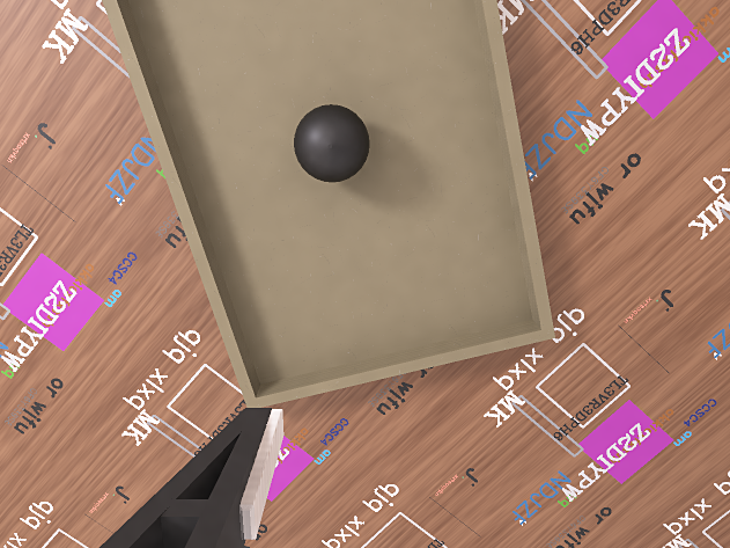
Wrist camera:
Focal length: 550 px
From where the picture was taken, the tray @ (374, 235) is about 349 millimetres away.
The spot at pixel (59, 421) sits 387 millimetres from the camera.
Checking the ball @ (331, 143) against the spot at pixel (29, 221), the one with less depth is the ball @ (331, 143).
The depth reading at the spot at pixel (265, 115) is 327 millimetres.
